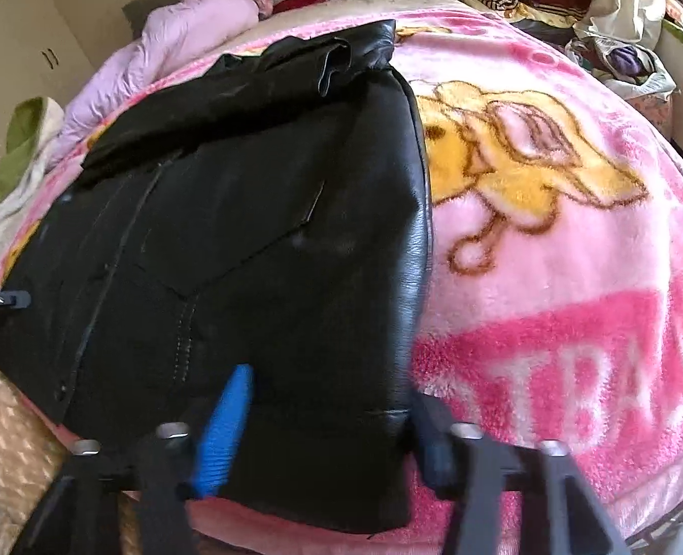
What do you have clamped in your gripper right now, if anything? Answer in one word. Nothing
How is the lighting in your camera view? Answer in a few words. Fairly bright indoor light
I'd like the distance from the camera to the spot at <505, 166>. Use mm. ~162 millimetres
I'm checking: the black leather jacket at <220, 237> further than 200 millimetres from the camera? no
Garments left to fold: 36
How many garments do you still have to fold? I still have 36 garments to fold.
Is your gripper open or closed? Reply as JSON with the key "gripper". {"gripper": "open"}
Based on this photo, what's the distance between the black leather jacket at <220, 237> and the pink blanket at <550, 263>, in mm? ~168 millimetres
Range to the pink blanket at <550, 263>, in mm? ~123 millimetres
